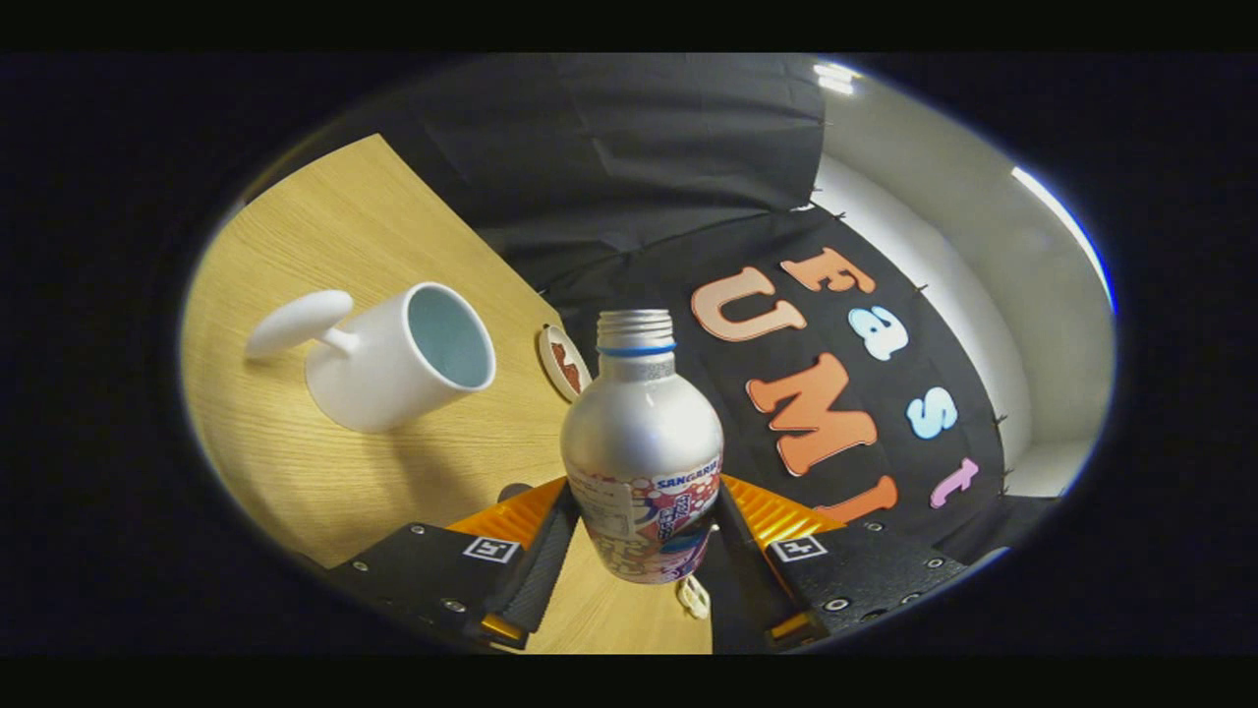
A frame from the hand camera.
Listing them right to left as the camera sees them, which should I name first, the glossy white cup at (398,360) or the smooth silver metal bottle at (642,462)?
The smooth silver metal bottle.
Would it be wrong to say the glossy white cup at (398,360) is in the left half of the picture?
No.
